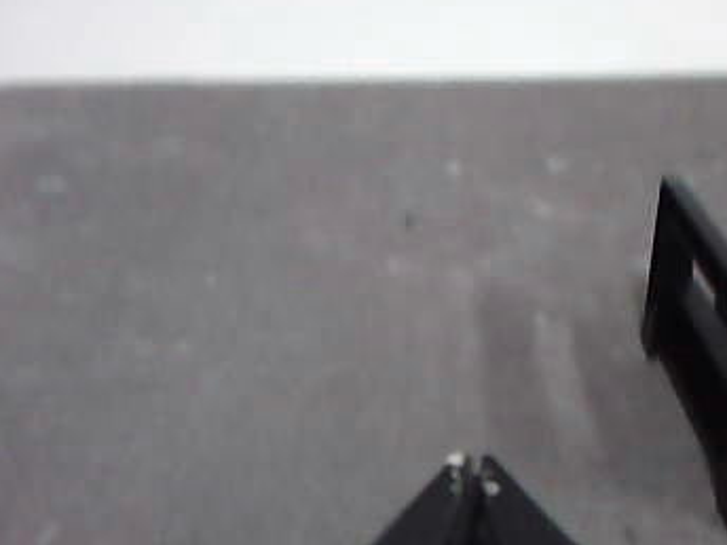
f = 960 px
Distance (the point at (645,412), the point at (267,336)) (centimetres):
16
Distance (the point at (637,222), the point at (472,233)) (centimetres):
9
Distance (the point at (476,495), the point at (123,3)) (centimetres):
69
